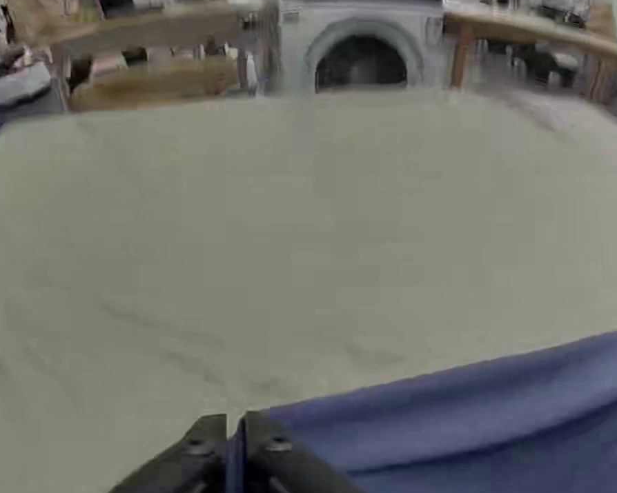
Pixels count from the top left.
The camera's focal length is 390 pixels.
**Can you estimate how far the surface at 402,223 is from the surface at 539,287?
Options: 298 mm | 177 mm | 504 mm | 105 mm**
177 mm

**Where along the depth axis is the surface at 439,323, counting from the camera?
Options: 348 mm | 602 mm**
348 mm

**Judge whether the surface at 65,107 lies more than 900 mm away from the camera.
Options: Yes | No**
Yes

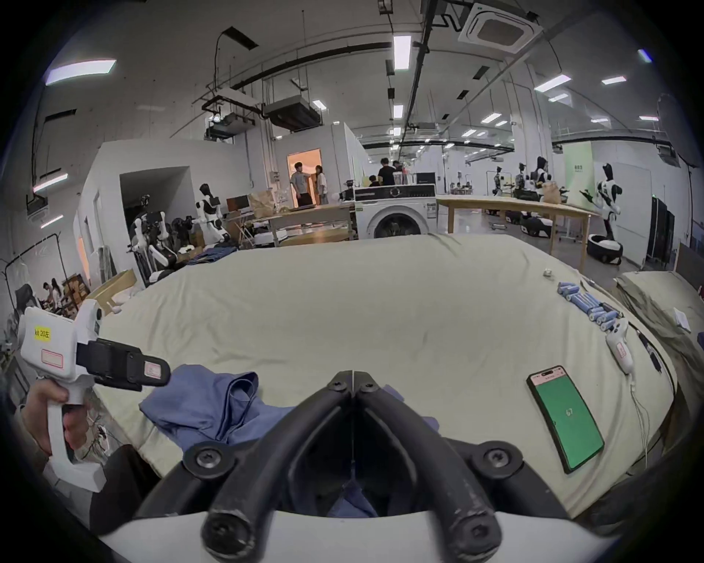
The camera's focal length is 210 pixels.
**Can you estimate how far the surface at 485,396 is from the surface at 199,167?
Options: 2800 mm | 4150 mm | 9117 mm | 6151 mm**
6151 mm

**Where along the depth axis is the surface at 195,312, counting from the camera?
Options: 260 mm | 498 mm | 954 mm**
498 mm

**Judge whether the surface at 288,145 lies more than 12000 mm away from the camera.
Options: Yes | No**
No

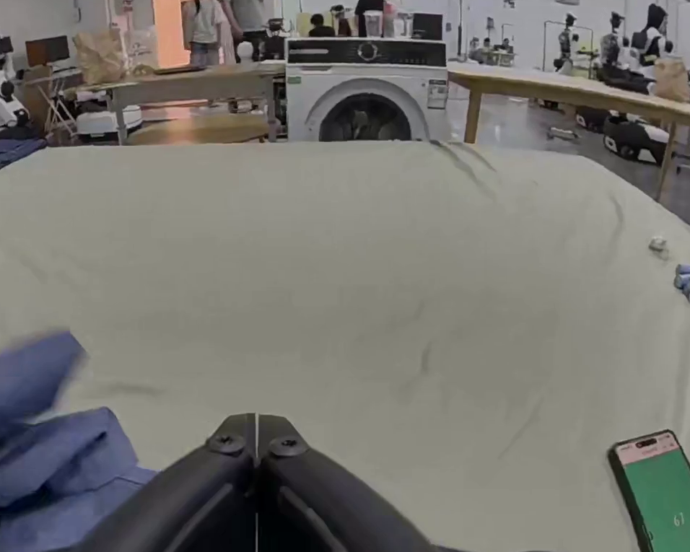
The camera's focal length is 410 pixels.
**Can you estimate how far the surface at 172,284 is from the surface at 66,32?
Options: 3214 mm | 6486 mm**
6486 mm

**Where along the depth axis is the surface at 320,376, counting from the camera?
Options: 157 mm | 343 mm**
343 mm

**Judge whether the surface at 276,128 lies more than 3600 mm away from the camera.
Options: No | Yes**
No

